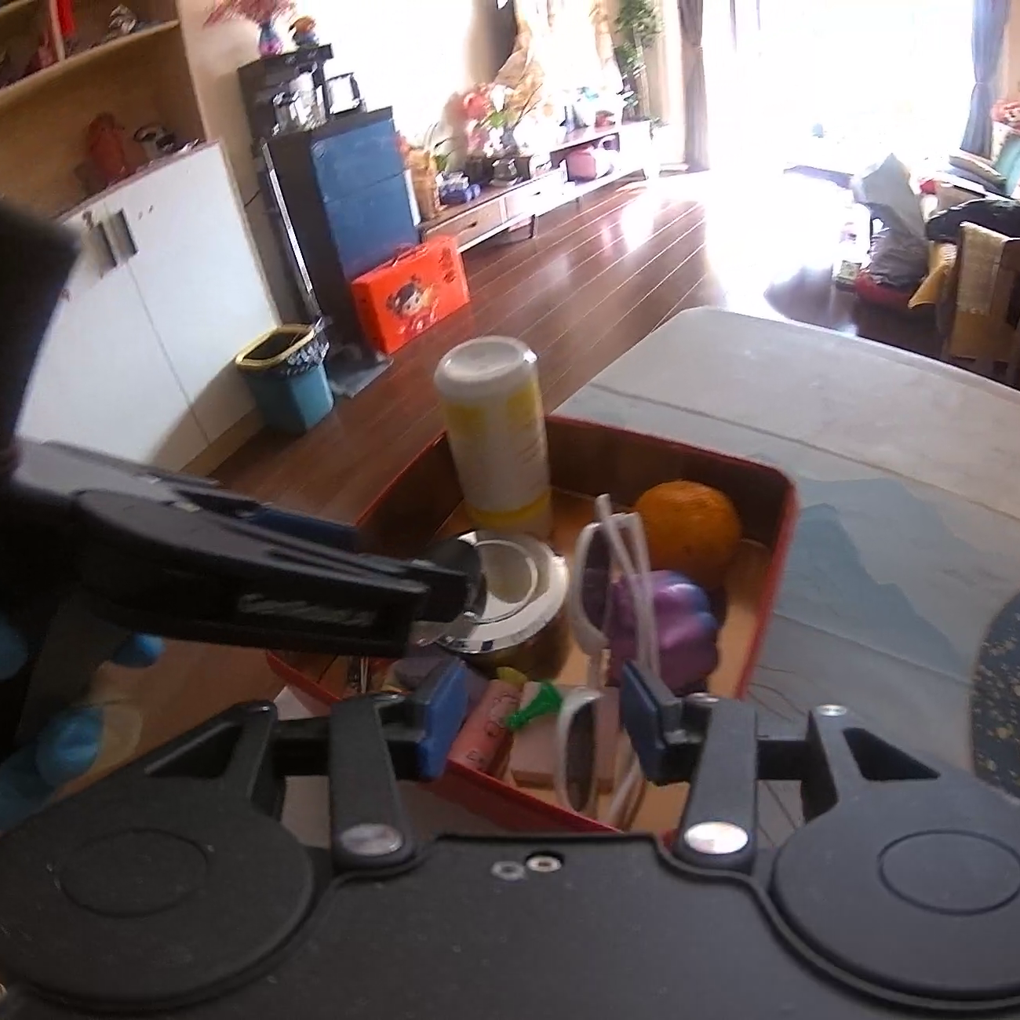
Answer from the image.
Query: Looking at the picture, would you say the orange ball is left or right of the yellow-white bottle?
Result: Right
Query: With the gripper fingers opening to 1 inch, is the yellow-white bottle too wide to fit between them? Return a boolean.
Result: True
